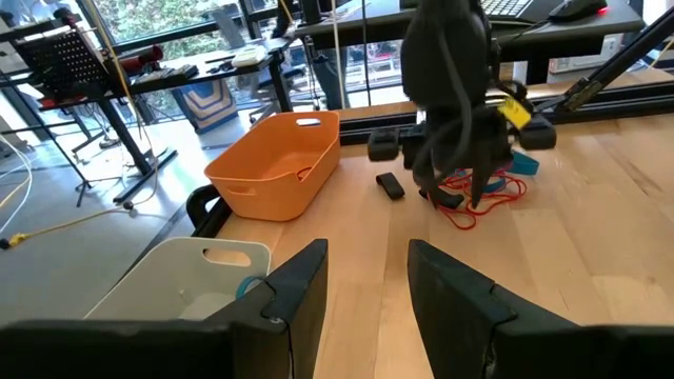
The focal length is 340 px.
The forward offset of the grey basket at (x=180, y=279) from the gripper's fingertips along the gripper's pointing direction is 0.208 metres.
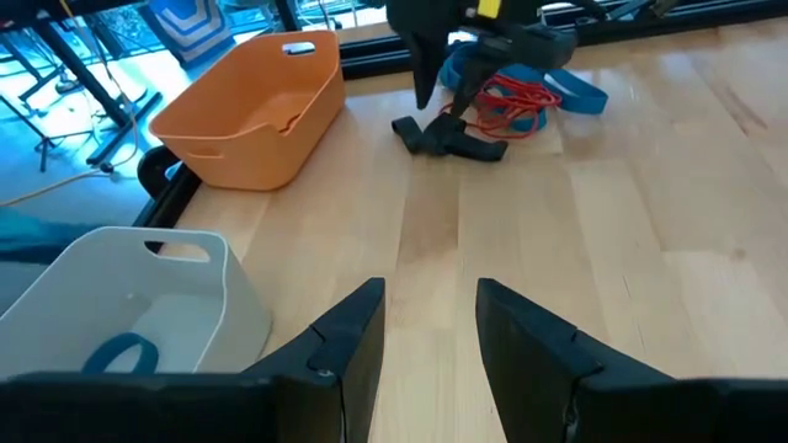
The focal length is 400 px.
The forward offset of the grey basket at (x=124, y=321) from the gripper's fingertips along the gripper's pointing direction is 0.171 metres.
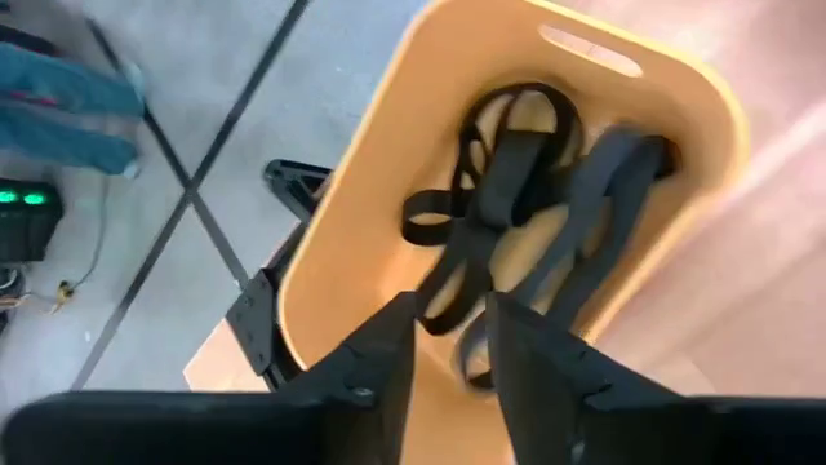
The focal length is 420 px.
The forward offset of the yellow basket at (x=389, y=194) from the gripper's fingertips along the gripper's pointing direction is 0.128 metres.
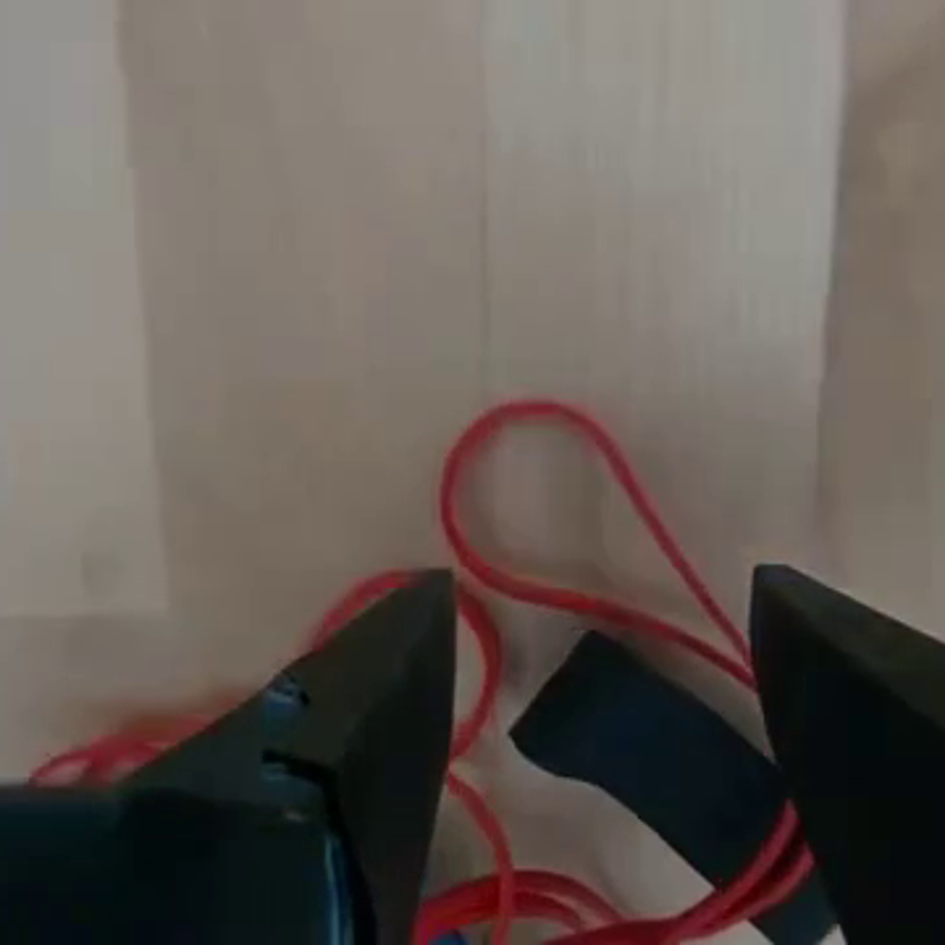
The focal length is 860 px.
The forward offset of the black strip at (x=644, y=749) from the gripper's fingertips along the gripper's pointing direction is 0.010 metres.
